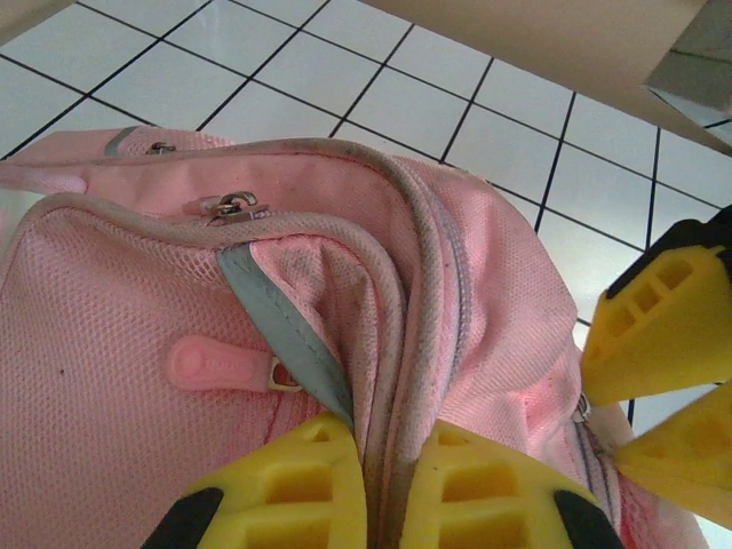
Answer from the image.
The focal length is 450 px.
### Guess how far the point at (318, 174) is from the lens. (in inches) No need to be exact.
5 in

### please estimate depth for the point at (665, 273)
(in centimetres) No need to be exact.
15 cm

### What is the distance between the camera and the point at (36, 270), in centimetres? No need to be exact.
13 cm

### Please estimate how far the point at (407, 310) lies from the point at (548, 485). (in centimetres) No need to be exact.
4 cm

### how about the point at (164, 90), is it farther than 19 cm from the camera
yep

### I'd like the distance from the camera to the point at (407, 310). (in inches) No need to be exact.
3 in

